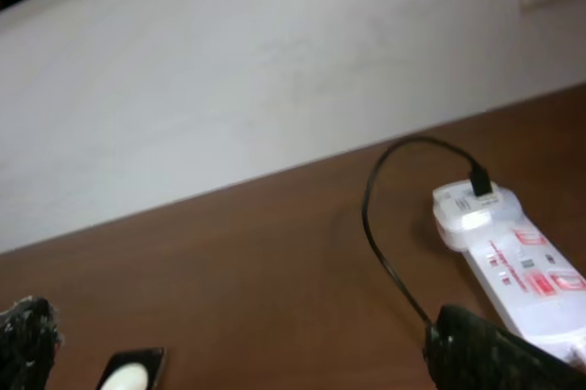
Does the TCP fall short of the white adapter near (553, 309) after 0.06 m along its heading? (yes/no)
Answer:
Yes
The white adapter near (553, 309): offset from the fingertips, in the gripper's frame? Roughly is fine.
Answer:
It's 0.23 m to the right, 0.14 m down and 0.16 m forward.
